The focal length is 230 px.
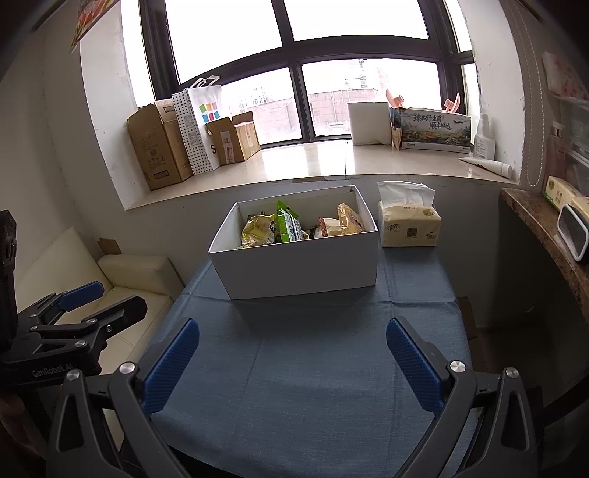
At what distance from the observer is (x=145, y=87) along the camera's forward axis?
0.789 m

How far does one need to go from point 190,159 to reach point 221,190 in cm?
39.3

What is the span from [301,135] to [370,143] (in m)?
0.384

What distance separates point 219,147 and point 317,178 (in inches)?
22.15

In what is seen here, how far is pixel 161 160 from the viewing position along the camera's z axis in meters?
0.814

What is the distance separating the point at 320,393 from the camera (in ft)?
0.872

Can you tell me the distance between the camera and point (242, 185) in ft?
2.035

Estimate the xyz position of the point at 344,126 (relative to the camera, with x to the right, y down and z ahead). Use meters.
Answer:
(0.262, -0.619, 0.949)

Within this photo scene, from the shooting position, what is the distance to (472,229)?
0.509 m

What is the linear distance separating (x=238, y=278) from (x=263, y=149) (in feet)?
2.833

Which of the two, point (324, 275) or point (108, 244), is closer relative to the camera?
point (324, 275)

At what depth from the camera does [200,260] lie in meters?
0.863

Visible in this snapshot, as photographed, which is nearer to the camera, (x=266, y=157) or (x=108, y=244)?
(x=266, y=157)

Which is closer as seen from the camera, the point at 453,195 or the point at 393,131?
the point at 453,195

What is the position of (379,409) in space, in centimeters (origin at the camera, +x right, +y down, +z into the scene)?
(11.6, 20.2, 22.6)

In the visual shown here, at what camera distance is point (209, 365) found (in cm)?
32.8

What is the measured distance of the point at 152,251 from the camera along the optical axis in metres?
0.915

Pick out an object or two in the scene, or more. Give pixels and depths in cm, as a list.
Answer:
- tissue pack (409,228): 43.4 cm
